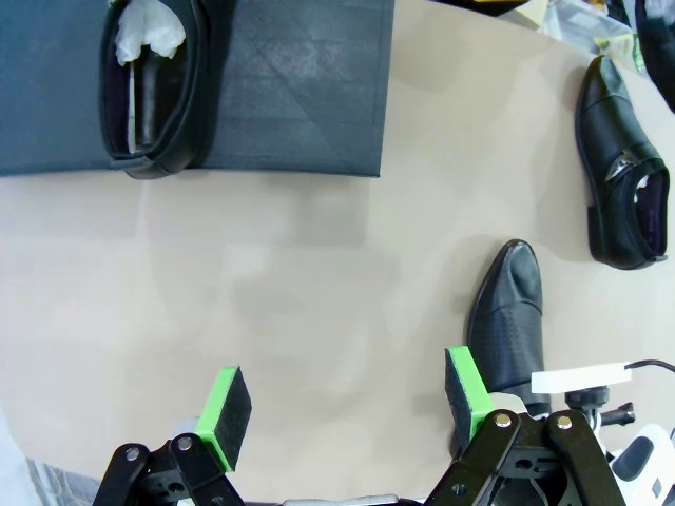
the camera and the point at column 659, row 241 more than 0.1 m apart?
Yes.
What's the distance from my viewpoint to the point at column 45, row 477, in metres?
1.074 m.
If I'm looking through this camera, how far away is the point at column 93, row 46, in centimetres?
24.4 cm.
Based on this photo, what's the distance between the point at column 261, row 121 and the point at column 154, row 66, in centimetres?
9.6 cm.
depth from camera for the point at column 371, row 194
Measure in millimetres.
373 mm.
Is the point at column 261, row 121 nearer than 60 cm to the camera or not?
Yes.
